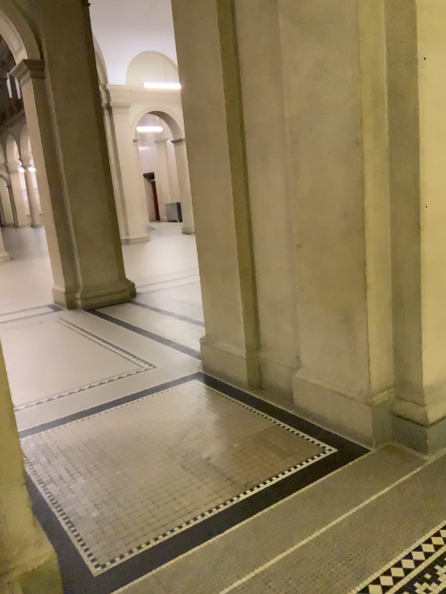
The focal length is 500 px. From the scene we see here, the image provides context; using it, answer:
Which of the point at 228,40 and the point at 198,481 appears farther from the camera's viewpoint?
the point at 228,40

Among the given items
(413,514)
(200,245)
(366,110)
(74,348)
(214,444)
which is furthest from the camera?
(74,348)

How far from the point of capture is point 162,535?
2.12 meters

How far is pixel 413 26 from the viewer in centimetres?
233

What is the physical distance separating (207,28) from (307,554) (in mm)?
3102

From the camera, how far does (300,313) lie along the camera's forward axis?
3031 mm

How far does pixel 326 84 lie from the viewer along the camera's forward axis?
2.49m

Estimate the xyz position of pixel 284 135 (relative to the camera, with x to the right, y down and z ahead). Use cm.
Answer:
(35, -92, 284)

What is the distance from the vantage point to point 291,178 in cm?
286

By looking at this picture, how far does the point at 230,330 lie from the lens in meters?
3.65

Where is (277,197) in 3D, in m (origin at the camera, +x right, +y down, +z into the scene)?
(0.34, -0.62, 3.09)

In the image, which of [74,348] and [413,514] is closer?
[413,514]

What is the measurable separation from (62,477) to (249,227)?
6.31ft

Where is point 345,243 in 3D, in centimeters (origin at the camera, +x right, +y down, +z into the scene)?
(64, -28, 262)

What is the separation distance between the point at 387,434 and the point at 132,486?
1362 millimetres

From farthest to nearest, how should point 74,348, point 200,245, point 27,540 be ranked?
point 74,348 → point 200,245 → point 27,540

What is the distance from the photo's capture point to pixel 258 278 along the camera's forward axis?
3.46 meters

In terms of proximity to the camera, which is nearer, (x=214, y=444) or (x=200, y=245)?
(x=214, y=444)

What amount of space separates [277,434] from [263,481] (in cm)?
47

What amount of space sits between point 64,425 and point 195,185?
1893 mm

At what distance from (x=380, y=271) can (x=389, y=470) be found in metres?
0.99

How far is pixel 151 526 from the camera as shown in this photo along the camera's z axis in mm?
2187

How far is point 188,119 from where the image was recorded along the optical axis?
11.6 feet
